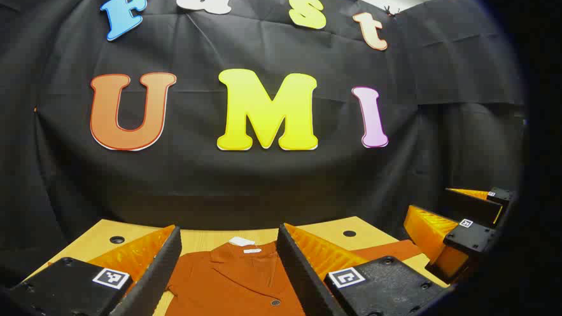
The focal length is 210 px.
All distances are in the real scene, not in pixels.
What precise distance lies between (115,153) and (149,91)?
0.272 m

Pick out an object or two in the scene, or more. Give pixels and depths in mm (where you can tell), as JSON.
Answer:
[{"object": "small white label", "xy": [244, 241], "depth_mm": 633}, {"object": "dark button", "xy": [275, 303]}, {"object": "light wooden table", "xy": [202, 238], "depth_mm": 604}, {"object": "rust-orange collared shirt", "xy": [234, 305]}]

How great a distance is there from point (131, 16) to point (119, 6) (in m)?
0.139

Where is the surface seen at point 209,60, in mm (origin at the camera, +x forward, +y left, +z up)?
(595, 230, 382)

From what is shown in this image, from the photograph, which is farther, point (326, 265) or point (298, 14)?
point (298, 14)

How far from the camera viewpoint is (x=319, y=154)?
0.738 meters

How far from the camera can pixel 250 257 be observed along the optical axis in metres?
0.539

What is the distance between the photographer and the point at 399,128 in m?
0.874

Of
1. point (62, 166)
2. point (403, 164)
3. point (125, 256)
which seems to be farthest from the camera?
point (403, 164)

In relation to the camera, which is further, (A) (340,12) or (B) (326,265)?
(A) (340,12)

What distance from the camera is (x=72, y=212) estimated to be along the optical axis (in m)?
0.448

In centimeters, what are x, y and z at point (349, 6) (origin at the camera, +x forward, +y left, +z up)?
(80.3, -47.4, 94.1)

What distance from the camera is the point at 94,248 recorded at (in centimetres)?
36.0

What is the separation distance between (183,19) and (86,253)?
99.8 centimetres

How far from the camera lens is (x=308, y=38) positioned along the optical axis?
2.337 ft

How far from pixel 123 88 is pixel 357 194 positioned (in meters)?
1.034

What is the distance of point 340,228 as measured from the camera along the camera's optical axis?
769 mm

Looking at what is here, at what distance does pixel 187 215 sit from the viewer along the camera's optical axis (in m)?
0.626
